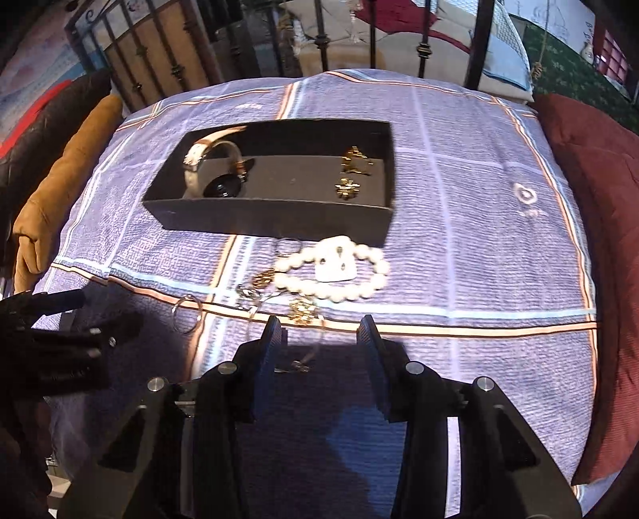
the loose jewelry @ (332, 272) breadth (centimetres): 2.7
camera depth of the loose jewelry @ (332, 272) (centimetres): 16.0
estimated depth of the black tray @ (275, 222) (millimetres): 164
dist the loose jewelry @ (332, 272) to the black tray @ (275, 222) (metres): 0.051
